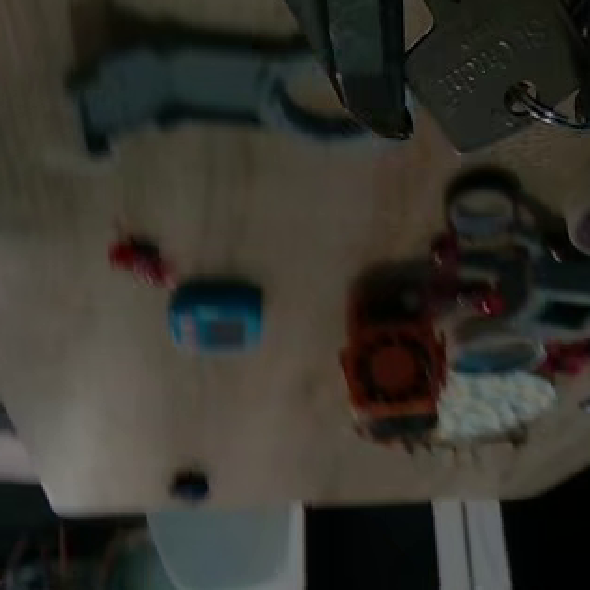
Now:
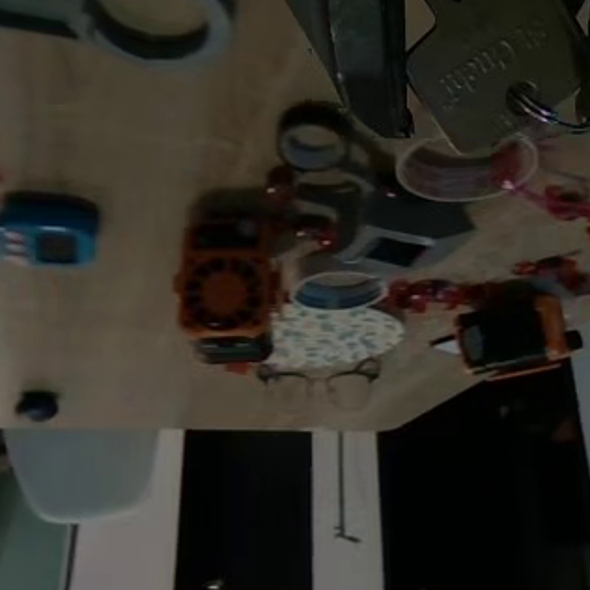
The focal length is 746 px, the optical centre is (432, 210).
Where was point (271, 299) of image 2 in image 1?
[439, 372]
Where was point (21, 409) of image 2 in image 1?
[174, 491]
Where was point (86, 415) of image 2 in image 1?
[234, 494]
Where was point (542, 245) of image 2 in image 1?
out of view
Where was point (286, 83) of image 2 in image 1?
[457, 151]
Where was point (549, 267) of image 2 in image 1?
out of view
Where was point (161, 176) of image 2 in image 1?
[326, 254]
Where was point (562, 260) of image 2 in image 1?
out of view
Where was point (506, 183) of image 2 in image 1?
out of view
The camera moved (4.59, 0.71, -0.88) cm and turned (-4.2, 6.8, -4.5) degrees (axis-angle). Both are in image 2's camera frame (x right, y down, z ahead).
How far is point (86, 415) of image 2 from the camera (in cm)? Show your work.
Match in image 1: (234, 494)
Lens distortion: small
With the camera's turn undone = (234, 494) rotated by (4.2, -6.8, 4.5) degrees = (122, 423)
Shift in x = 122 - 86 = 36 px
Pixels from centre = 122 - 432 = -310 px
Depth = (focal length × move right - pixels from centre × move ahead) / shift = (746 × 4.59 - (-310) × (-0.88)) / 36 = (3424.14 - 272.8) / 36 = 3151.34 / 36 = 87.5 cm
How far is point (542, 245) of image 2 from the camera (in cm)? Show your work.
Match in image 1: out of view, so can't triangulate
Depth by eye ≈ 57.9 cm
